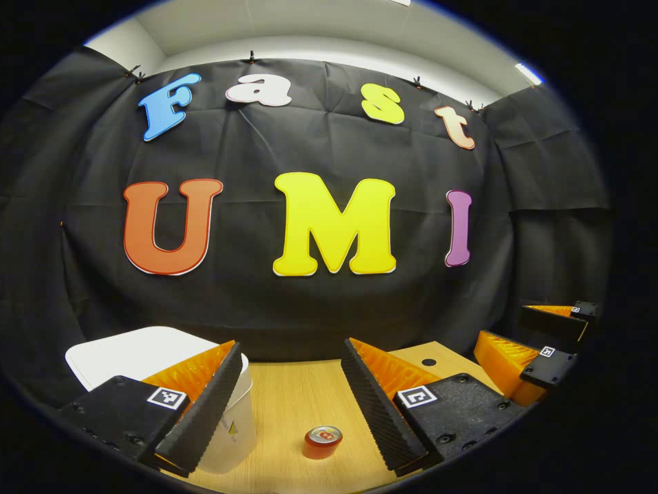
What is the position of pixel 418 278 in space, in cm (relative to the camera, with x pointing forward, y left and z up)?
(57.2, -25.2, -9.8)

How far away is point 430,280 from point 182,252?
66.9 centimetres

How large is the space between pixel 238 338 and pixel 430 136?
88.7 centimetres

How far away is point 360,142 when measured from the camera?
20.89 inches

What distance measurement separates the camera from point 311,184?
1.641 feet

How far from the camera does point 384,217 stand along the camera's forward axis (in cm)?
53.5

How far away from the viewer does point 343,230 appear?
0.512 m

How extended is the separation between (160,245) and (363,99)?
72.7cm

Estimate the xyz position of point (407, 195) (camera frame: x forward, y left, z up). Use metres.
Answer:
(0.554, -0.216, 0.158)

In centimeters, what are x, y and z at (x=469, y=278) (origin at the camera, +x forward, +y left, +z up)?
(59.3, -45.7, -10.7)

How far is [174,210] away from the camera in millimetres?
443

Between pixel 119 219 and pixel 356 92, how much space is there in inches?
31.66

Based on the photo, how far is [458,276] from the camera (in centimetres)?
59.0

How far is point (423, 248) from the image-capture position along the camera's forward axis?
57.5cm

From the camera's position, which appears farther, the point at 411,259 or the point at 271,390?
the point at 411,259

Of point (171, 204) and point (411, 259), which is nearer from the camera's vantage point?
point (171, 204)

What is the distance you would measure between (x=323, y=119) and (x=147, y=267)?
0.649 metres

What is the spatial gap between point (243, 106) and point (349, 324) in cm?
72.4

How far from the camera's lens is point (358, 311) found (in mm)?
533

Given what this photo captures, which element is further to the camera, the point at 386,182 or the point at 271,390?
the point at 386,182

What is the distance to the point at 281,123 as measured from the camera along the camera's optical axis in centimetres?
47.0
